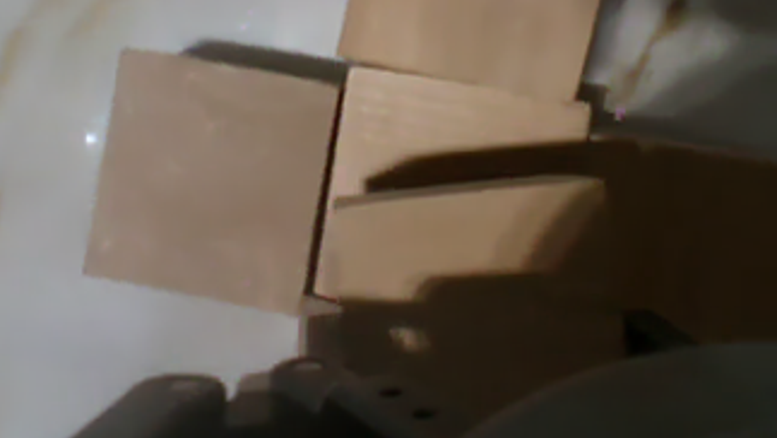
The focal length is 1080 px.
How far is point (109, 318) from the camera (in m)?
0.342
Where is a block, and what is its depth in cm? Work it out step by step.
Location: (212, 176)
Edge pixels: (192, 291), (232, 66)
Apparent size = sqrt((232 - 192)^2 + (291 - 66)^2) = 229 px
Real size ≈ 5.8 cm
Distance = focal length * real size / apparent size = 1080 * 5.8 / 229 = 27.4 cm
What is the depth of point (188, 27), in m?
0.336
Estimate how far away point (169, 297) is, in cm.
33.9
